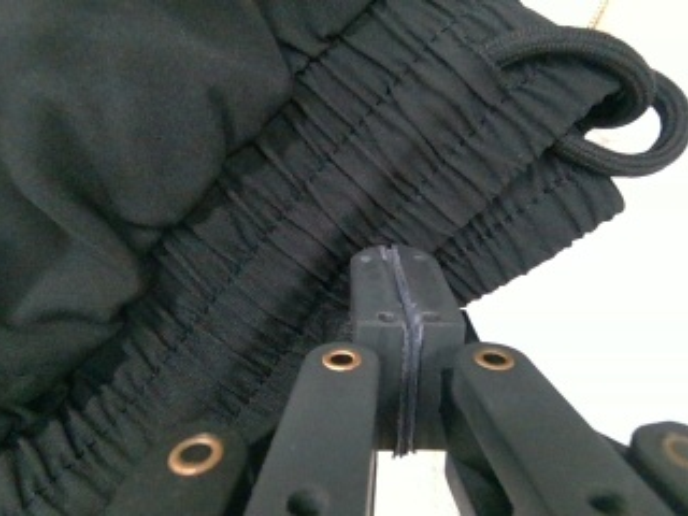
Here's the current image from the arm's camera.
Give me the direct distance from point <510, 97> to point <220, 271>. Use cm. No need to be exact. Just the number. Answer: 7
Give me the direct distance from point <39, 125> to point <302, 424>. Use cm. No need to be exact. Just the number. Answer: 8
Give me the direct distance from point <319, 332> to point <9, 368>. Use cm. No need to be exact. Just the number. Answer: 7
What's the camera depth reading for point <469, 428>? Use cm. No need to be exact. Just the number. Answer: 7
